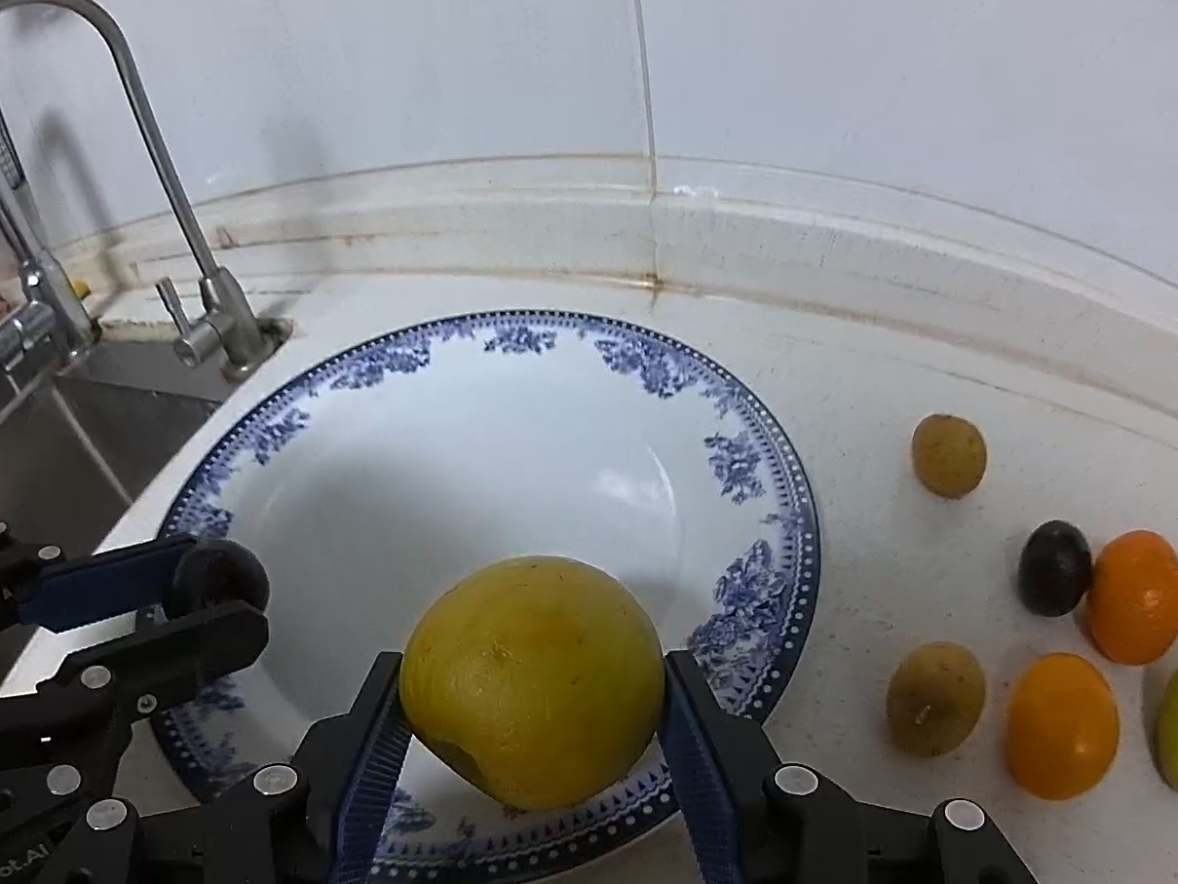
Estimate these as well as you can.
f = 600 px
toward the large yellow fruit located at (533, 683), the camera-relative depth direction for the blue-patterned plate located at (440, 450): closer
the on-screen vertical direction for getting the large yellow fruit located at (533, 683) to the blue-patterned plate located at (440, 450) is up
